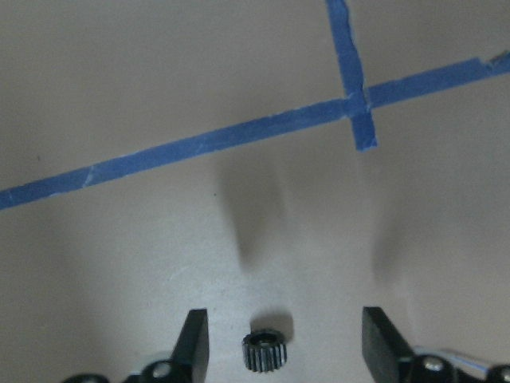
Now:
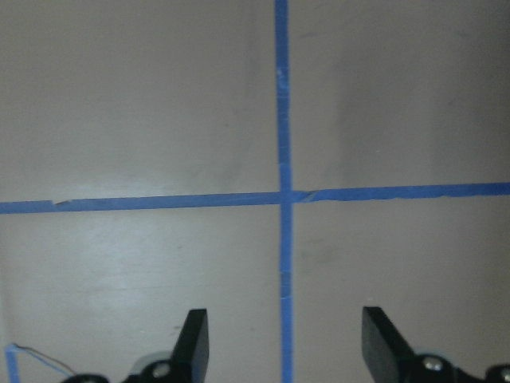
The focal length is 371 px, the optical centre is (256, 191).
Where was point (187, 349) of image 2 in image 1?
on the gripper
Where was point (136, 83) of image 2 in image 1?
out of view
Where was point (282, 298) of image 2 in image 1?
out of view
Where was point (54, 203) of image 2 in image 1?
[479, 65]
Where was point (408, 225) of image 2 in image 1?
out of view
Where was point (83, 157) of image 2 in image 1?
out of view
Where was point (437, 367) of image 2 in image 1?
on the gripper
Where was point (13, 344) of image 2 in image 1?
hidden
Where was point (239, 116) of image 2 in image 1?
out of view
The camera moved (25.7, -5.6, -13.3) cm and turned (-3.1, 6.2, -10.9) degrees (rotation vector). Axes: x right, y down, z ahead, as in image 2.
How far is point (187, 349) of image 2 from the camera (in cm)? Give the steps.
In image 1: it moves with the camera, so can't triangulate
Depth ~ 12.1 cm
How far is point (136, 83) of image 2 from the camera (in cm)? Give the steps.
In image 1: out of view, so can't triangulate
Depth ~ 28.5 cm
